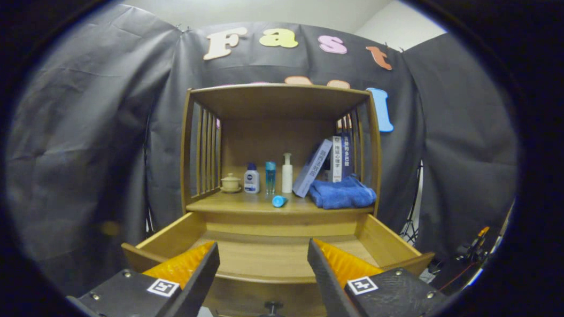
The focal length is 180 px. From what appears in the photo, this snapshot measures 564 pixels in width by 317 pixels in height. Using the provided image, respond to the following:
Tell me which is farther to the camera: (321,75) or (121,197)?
(321,75)

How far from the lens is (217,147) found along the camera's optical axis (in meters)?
0.744

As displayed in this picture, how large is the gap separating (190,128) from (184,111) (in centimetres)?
6.1

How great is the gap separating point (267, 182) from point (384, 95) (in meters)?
0.924

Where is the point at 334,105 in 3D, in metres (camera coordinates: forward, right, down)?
(0.601, 0.196, -0.226)

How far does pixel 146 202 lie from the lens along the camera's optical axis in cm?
62.8

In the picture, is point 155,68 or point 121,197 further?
point 155,68

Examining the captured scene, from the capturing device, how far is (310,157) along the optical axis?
0.733 m

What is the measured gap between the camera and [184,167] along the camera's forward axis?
42.1 cm

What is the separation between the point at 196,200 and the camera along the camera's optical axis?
1.575 ft

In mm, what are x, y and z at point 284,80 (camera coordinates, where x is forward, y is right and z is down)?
(836, 23, -471)

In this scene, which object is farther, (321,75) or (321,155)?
(321,75)

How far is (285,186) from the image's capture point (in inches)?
28.25

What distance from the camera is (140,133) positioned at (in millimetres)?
629

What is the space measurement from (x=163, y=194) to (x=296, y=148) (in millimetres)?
677

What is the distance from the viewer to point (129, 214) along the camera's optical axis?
0.542m

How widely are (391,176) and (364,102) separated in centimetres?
56.1

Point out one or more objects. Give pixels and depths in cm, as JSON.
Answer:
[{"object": "small blue cylinder", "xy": [279, 200], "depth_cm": 45.6}, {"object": "lidded cup", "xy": [231, 183], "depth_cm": 66.8}, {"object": "cabinet", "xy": [278, 154], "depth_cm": 79.0}, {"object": "pump bottle", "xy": [287, 173], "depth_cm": 71.7}, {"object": "small bottle", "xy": [251, 179], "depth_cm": 68.3}, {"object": "folded blue towel", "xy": [342, 193], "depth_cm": 43.5}]
